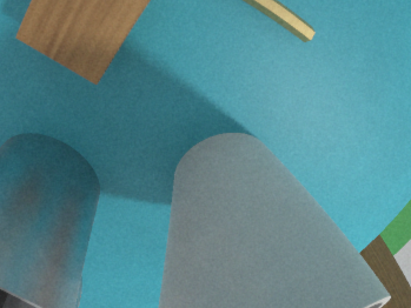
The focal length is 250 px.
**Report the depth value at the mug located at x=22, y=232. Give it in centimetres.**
The mug located at x=22, y=232 sits about 6.5 cm away.

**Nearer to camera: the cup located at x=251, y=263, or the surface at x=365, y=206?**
The cup located at x=251, y=263, it seems.

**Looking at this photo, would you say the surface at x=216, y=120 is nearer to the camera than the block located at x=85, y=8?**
no

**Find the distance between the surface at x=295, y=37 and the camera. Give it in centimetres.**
Estimated at 10.0 cm.

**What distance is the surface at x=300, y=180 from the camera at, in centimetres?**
15.4 cm.

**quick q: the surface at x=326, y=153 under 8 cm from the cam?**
no

